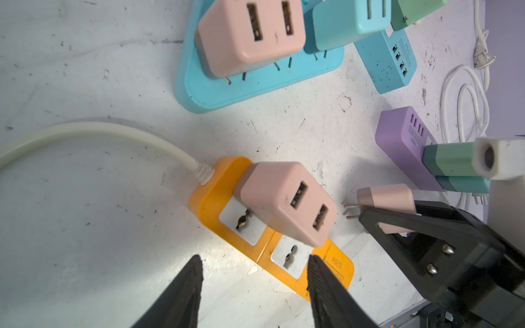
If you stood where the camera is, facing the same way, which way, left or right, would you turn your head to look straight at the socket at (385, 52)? right
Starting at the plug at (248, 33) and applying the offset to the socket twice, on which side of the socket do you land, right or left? right
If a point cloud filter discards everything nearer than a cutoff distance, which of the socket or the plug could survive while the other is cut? the socket
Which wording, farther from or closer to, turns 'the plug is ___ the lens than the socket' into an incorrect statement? farther from
